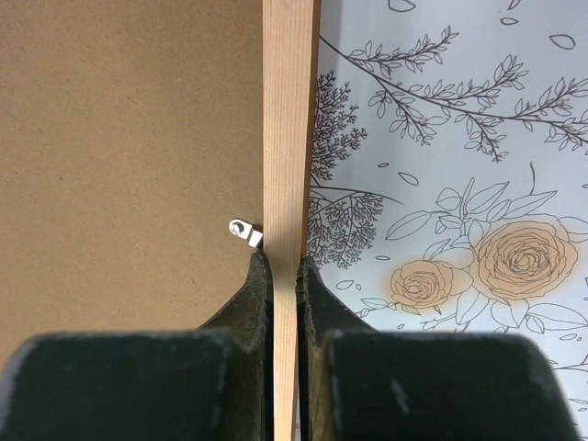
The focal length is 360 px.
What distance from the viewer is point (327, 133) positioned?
13.7 centimetres

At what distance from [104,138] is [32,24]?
46mm

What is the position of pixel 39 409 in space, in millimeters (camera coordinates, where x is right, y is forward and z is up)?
(-22, 31, -16)

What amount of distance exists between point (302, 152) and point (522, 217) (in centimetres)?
8.9

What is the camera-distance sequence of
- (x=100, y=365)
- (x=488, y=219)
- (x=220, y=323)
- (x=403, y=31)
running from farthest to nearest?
(x=488, y=219) > (x=403, y=31) > (x=220, y=323) > (x=100, y=365)

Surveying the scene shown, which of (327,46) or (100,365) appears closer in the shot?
(100,365)

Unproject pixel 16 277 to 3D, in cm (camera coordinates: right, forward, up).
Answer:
(-14.5, 18.7, -2.9)

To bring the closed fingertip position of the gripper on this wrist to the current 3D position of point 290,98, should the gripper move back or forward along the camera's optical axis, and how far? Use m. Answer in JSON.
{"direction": "back", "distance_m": 0.026}

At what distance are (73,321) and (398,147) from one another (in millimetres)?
187

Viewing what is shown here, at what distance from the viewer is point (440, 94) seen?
0.124m

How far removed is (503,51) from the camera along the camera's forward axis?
0.379ft

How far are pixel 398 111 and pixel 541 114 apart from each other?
48mm

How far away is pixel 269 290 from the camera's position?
108mm

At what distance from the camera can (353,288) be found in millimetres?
166

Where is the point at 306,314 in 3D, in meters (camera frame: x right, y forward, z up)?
(0.003, 0.089, -0.023)

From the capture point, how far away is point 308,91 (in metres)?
0.121

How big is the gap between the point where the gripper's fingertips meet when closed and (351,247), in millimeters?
30

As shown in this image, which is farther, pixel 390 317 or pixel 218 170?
pixel 390 317

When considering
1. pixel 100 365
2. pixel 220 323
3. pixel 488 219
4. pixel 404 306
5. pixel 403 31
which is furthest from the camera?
pixel 404 306

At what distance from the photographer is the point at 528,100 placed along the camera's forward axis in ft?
0.395

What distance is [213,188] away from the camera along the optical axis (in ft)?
0.493

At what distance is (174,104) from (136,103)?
16mm

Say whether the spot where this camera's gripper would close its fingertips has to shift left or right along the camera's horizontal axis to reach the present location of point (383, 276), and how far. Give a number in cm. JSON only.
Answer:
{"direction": "right", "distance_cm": 4.3}

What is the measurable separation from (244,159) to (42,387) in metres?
0.118

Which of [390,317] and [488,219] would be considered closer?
[488,219]

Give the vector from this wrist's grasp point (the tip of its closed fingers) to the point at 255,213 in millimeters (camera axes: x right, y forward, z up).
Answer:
(-13, 3, 21)

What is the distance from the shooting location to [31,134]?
6.00 inches
